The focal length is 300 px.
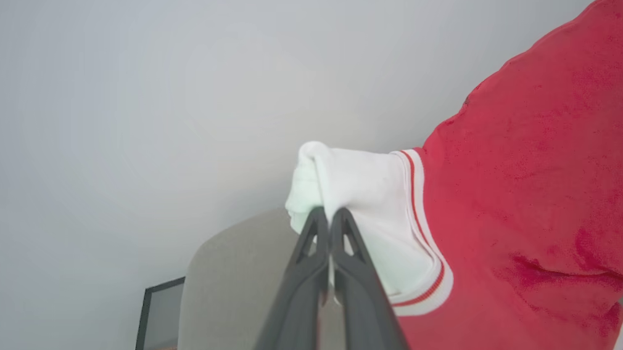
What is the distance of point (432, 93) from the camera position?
21.29 inches

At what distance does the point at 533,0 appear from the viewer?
433mm

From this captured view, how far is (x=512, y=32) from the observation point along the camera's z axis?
472 millimetres

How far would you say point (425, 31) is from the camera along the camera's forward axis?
453mm

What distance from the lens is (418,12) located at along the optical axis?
43.0cm
